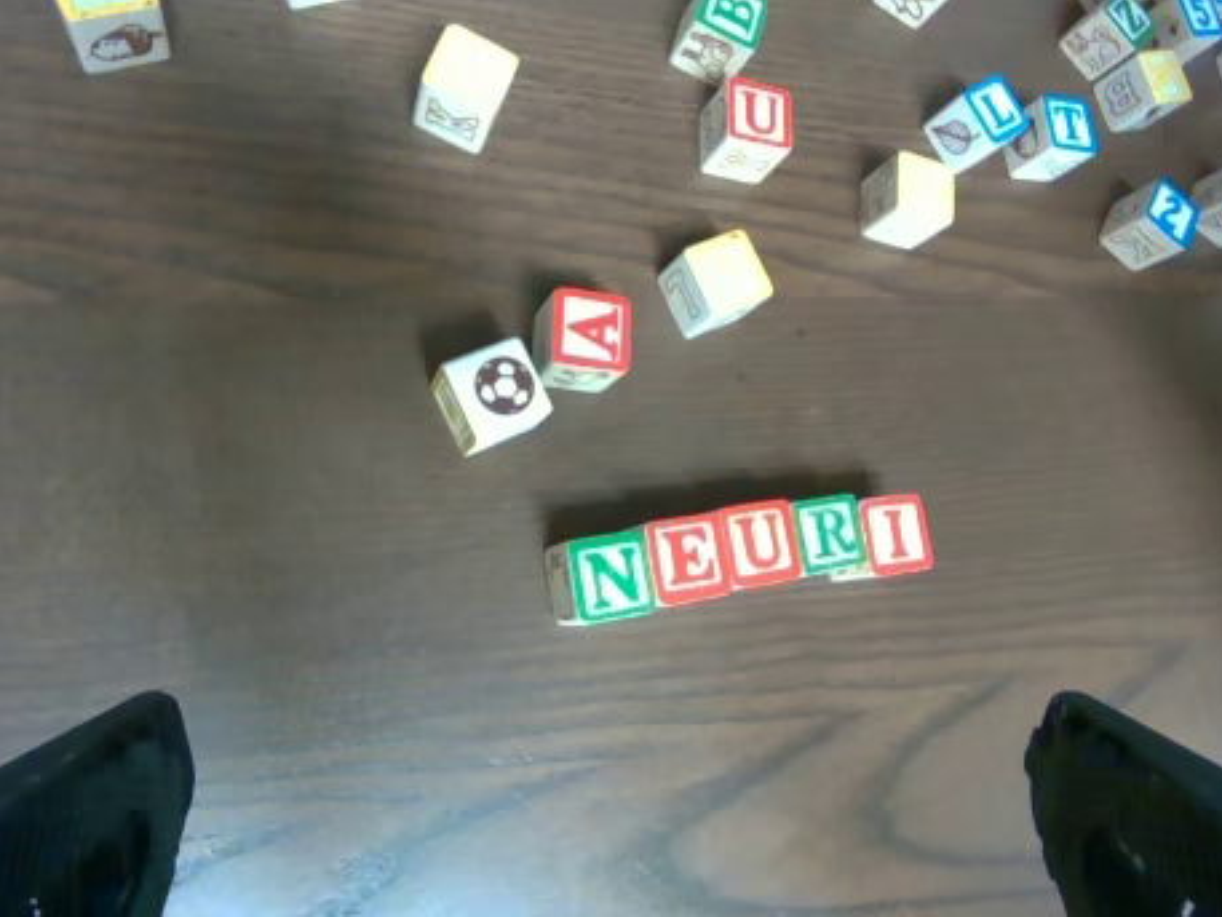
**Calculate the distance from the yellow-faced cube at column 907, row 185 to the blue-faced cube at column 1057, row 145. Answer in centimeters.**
About 10.2 centimeters.

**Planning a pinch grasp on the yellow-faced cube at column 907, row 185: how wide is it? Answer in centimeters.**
About 4.0 centimeters.

